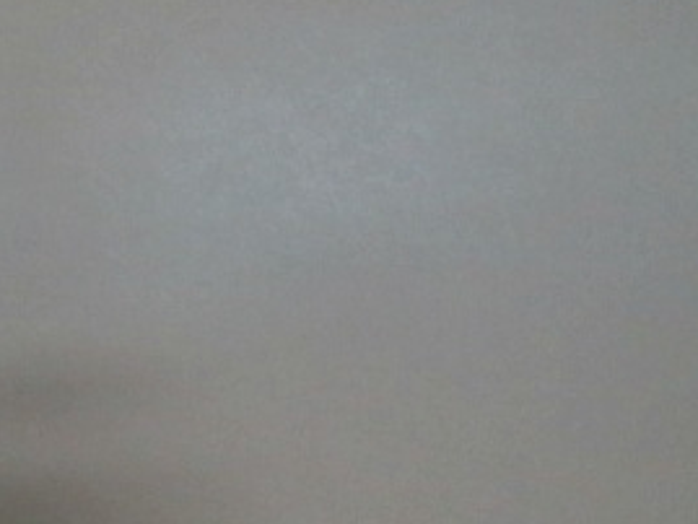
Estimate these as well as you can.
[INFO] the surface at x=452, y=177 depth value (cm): 61.3
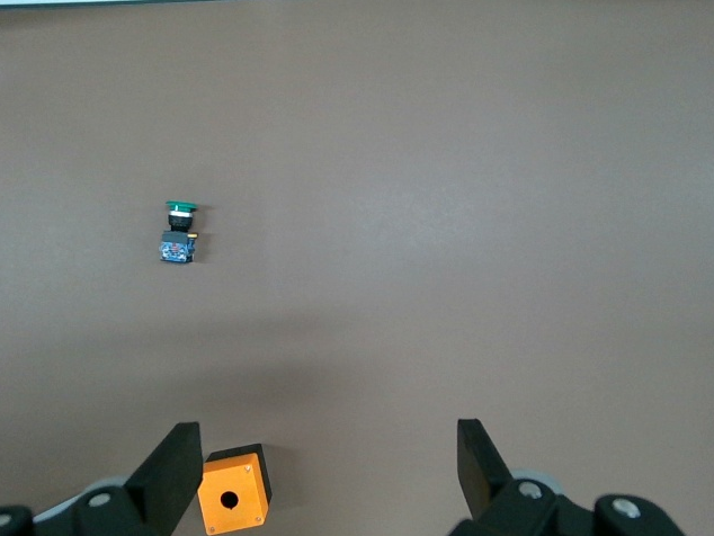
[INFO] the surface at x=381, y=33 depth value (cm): 58.4
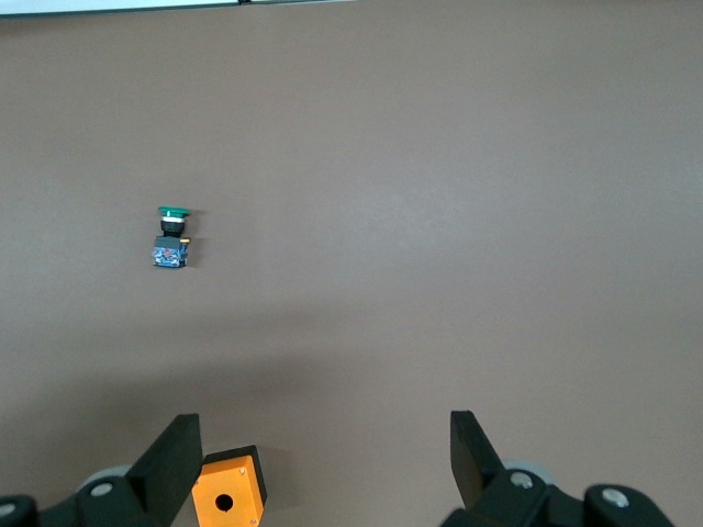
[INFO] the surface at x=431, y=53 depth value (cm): 57.7
